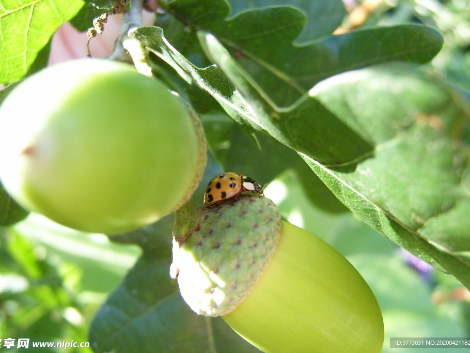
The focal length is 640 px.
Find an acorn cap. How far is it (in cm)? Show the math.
Location: (223, 250)
Edges: (188, 304), (260, 195)
Size in the image = √((260 - 188)² + (304 - 195)²) = 131 px
Real size ≈ 1.5 cm
Depth = focal length · real size / size in the image = 640 · 1.5 / 131 = 7.3 cm
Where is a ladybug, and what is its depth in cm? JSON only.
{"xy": [229, 187], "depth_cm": 7.7}
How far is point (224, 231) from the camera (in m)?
0.074
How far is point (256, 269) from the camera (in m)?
0.073
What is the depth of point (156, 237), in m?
0.104
